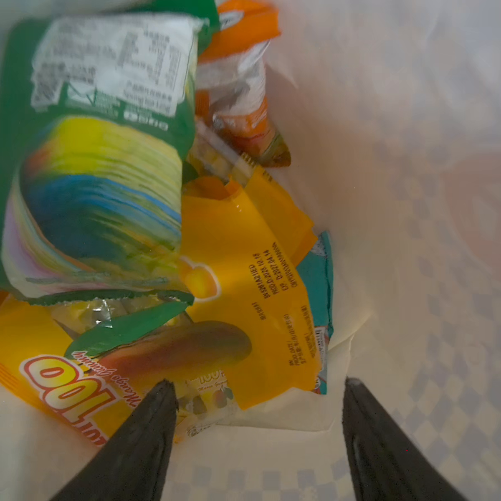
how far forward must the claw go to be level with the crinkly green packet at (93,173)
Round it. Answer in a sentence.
That'd be 4 cm.
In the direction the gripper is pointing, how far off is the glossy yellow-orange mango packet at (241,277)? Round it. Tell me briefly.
Roughly 7 cm.
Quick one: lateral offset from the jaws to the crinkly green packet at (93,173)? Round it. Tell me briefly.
Should be 6 cm to the left.
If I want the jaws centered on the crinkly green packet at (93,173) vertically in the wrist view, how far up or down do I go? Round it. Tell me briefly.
Should be 6 cm up.
